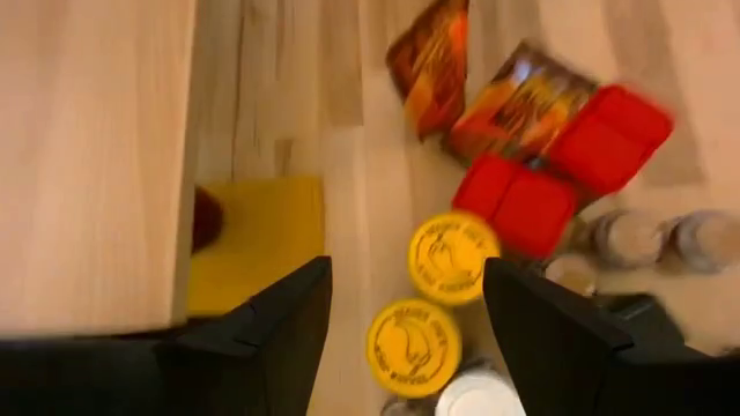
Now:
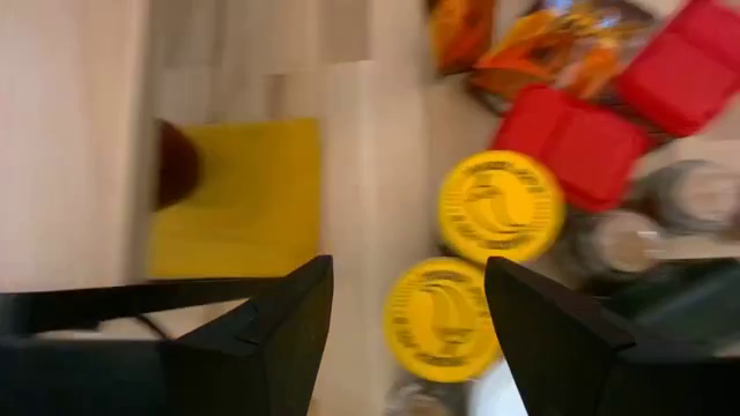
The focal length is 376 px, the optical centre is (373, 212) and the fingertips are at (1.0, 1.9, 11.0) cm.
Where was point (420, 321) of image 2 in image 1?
[394, 349]
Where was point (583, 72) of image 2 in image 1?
[536, 135]
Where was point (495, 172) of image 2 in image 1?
[450, 231]
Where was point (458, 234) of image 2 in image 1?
[423, 279]
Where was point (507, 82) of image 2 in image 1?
[475, 144]
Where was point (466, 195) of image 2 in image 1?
[429, 249]
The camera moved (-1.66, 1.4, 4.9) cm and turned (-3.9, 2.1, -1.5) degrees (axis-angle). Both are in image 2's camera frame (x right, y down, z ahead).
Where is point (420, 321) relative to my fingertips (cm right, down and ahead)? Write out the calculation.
Match in image 1: (394, 349)
Lens distortion: small
Without the rotation = (394, 349) rotated by (3.9, -2.1, 1.5) degrees = (377, 321)
Parallax in x = 377 - 420 = -43 px
Pixels from centre = 377 - 373 = 4 px
Depth = (focal length * move right - pixels from centre * move ahead) / parallax = (376 * (-1.66) - 4 * 4.9) / (-43) = (-624.16 - 19.6) / (-43) = -643.76 / (-43) = 15.0 cm
Right of the camera = (x - centre x) * depth / focal length = (420 - 373) * 15.0 / 376 = 1.9 cm
Down from the camera = (y - centre y) * depth / focal length = (321 - 212) * 15.0 / 376 = 4.3 cm
Offset = (right, down, depth) - fingertips = (1.9, 4.3, 15.0) - (1.0, 1.9, 11.0) = (0.9, 2.4, 4.0) cm
If I closed now, would that point be between the fingertips? no
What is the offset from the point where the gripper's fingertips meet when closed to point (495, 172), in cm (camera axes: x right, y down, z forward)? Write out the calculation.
Match in image 1: (450, 231)
Lens distortion: small
Without the rotation = (450, 231) rotated by (3.9, -2.1, 1.5) degrees = (435, 207)
Parallax in x = 435 - 495 = -60 px
Pixels from centre = 435 - 373 = 62 px
Depth = (focal length * move right - pixels from centre * move ahead) / parallax = (376 * (-1.66) - 62 * 4.9) / (-60) = (-624.16 - 303.8) / (-60) = -927.96 / (-60) = 15.5 cm
Right of the camera = (x - centre x) * depth / focal length = (495 - 373) * 15.5 / 376 = 5.0 cm
Down from the camera = (y - centre y) * depth / focal length = (172 - 212) * 15.5 / 376 = -1.6 cm
Offset = (right, down, depth) - fingertips = (5.0, -1.6, 15.5) - (1.0, 1.9, 11.0) = (4.0, -3.5, 4.5) cm
If I closed now, would that point be between the fingertips? no
